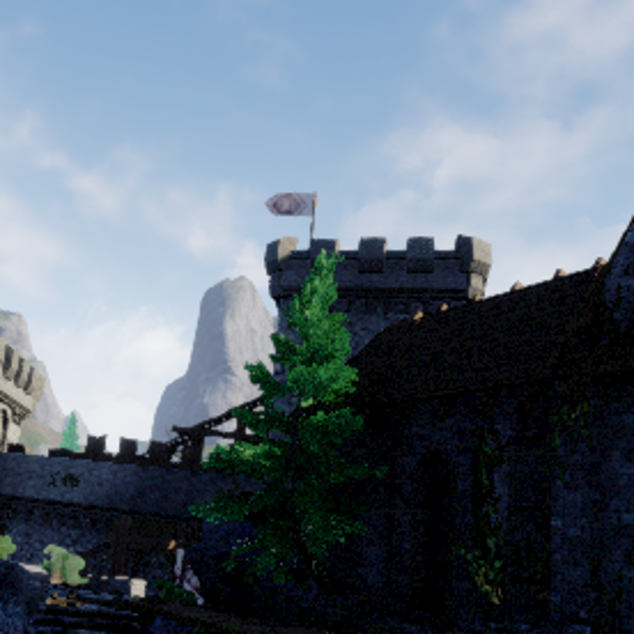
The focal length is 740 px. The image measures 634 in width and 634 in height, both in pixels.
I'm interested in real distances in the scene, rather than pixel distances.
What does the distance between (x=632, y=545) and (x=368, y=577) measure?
946cm

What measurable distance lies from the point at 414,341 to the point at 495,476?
5.91m

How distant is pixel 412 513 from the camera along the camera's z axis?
19.0 metres

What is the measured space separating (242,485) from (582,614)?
2750cm

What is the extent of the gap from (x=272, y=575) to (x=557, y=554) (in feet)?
21.2

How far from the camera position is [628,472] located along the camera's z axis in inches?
461

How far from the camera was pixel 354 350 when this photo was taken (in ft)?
131

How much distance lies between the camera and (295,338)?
40.5m

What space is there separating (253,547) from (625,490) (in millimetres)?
9297

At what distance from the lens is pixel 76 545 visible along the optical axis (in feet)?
131

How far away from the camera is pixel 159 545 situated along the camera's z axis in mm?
36458

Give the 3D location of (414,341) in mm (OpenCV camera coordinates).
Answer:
(2711, 841, 22248)

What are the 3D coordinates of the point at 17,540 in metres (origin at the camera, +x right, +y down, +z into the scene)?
(-17.64, 13.31, 40.22)

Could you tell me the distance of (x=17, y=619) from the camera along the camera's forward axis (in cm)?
1404

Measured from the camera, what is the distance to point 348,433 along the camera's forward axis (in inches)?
741

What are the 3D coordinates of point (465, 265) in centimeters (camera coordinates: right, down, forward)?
(731, -240, 3983)

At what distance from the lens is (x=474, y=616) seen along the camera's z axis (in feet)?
54.3
